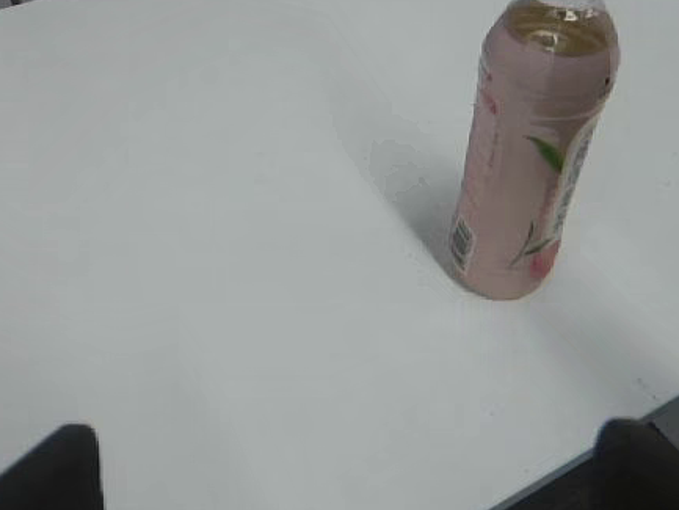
depth from camera for the spot at pixel (430,110)
[A] 986 mm
[B] 547 mm
[B]

At what distance from the camera does the spot at pixel (464,287) appear?
[A] 449 mm
[B] 801 mm
[C] 252 mm
[D] 141 mm
[A]

How much distance separates the camera from the spot at pixel (2,328)?
[A] 204 mm
[B] 418 mm
[C] 100 mm
[B]

Estimate the camera's range to the spot at pixel (154,320).
[A] 425 mm
[B] 1011 mm
[C] 655 mm
[A]

how far the spot at pixel (149,341) from the spot at pixel (2,328)
[A] 39 mm
[B] 19 mm
[C] 165 mm
[D] 81 mm
[D]

